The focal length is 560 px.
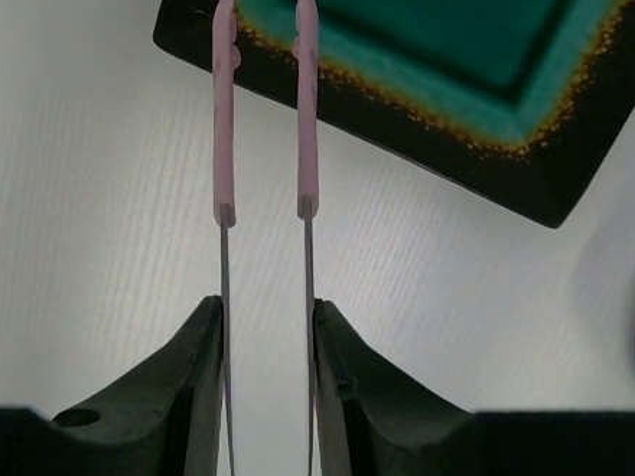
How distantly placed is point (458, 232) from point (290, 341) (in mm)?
105

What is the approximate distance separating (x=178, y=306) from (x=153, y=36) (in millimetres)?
138

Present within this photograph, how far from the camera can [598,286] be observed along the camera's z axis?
30.1 cm

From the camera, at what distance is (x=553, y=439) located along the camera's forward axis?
0.034m

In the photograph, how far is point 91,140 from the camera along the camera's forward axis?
277 millimetres

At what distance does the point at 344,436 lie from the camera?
0.086 meters

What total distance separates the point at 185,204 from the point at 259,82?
77mm

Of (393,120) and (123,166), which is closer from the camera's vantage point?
(393,120)

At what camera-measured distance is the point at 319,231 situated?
29.1cm

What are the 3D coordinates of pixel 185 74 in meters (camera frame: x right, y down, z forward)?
(-0.064, -0.080, 0.270)

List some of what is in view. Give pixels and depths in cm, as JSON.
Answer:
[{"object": "black tray", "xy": [539, 181], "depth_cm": 26.4}]

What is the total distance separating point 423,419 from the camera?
0.243 feet

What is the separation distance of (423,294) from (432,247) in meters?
0.026

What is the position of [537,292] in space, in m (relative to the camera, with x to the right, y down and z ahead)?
(0.115, 0.028, 0.302)

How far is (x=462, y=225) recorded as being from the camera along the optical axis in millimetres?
292

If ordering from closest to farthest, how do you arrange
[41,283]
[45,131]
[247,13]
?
[247,13] → [45,131] → [41,283]

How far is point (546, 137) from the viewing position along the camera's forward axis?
26.4 cm

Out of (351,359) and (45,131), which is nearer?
(351,359)
